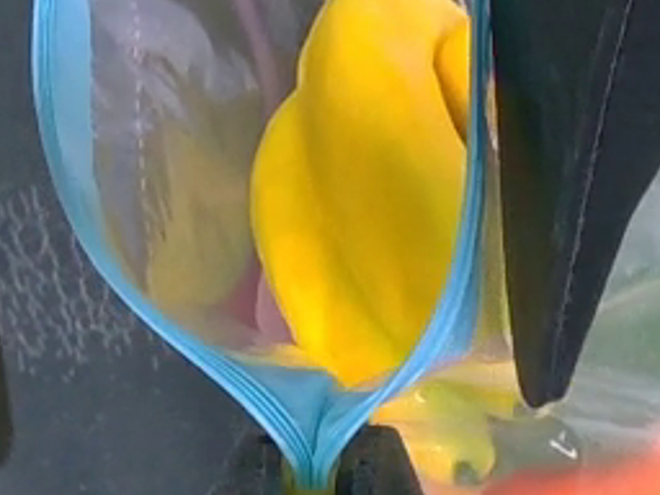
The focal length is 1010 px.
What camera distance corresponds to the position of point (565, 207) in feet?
0.391

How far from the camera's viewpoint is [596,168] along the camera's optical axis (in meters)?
0.114

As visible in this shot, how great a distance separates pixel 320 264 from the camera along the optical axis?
21.2 centimetres

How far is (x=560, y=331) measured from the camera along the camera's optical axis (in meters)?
0.134

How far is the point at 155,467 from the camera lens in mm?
554

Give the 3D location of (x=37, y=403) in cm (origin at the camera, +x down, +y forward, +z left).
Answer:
(9.0, 58.1, 16.7)

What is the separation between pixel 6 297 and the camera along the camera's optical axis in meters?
0.587

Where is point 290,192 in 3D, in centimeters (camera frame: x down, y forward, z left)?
(-1.2, 21.8, 0.8)

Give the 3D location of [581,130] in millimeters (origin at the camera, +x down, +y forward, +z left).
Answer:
(-13, 110, -27)

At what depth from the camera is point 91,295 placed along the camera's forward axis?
565mm

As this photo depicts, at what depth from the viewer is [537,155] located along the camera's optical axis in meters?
0.127

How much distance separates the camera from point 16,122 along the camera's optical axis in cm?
57.9
